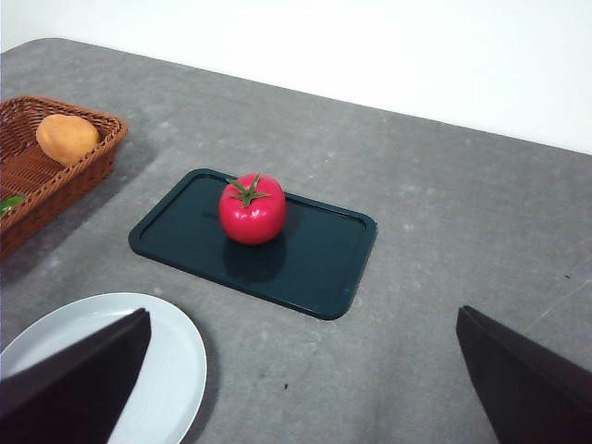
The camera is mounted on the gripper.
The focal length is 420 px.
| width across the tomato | 75 mm |
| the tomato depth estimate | 455 mm |
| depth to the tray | 478 mm |
